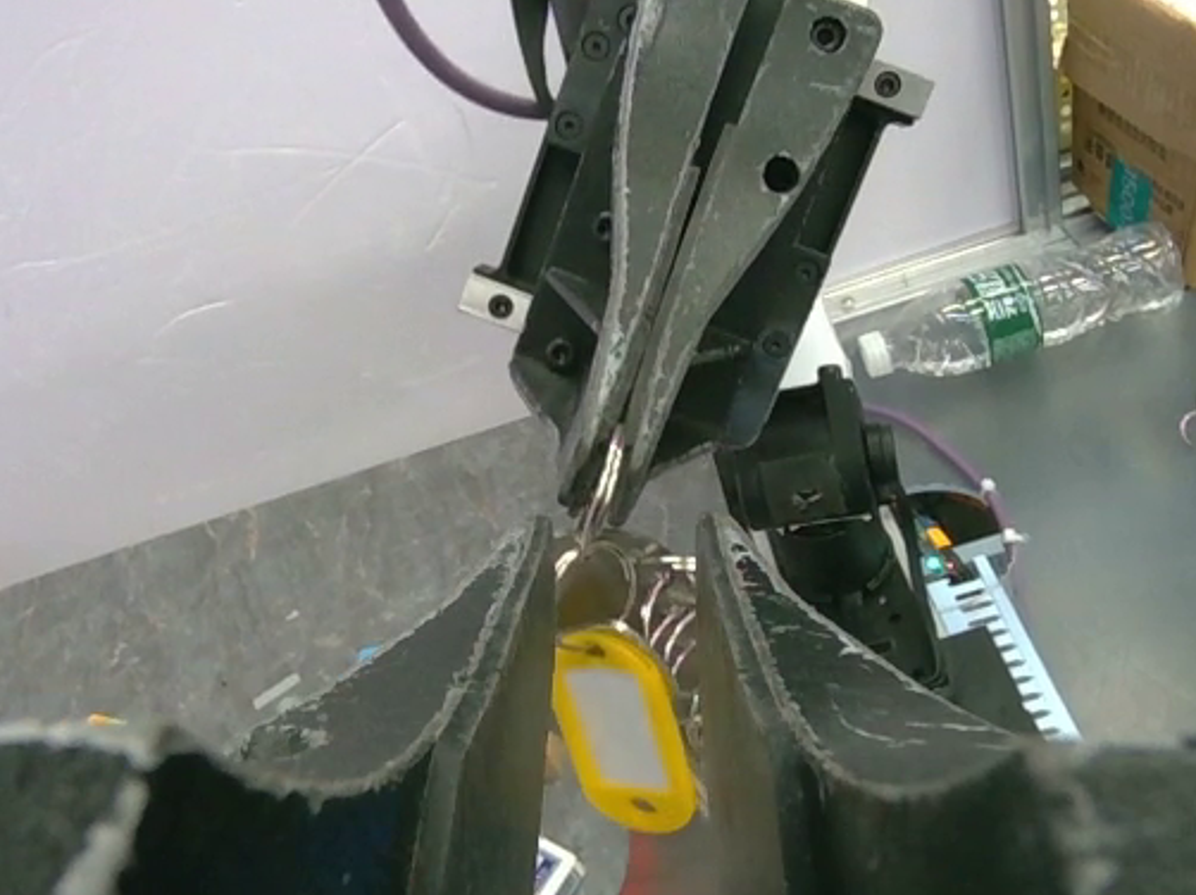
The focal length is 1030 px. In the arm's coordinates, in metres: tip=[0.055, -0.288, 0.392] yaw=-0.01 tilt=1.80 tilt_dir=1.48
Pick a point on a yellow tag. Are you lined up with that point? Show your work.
Yellow tag: at (615, 691)
Going straight down, the gripper lands at: (670, 639)
Error right in the picture ≈ -0.011 m
Error up in the picture ≈ -0.002 m
Picture right, in the arm's axes = (cos(yaw), sin(yaw)) = (cos(-0.01), sin(-0.01)) = (1.000, -0.010)
Picture up, in the arm's axes = (-sin(yaw), cos(yaw)) = (0.010, 1.000)
Move = error right × picture right + error up × picture up = -0.011 × (1.000, -0.010) + (-0.002) × (0.010, 1.000) = (-0.011, -0.002) m
Target = tip + move = (0.055, -0.288) + (-0.011, -0.002) = (0.044, -0.290) m
Length of the move = √((-0.011)² + (-0.002)²) = 0.011 m
Lined up (within 0.02 m)? 0.011 < 0.02, so yes
